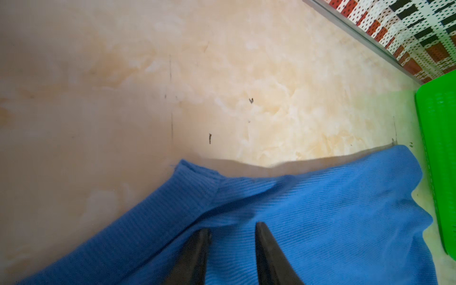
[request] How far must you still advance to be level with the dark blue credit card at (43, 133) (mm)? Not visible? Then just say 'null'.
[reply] null
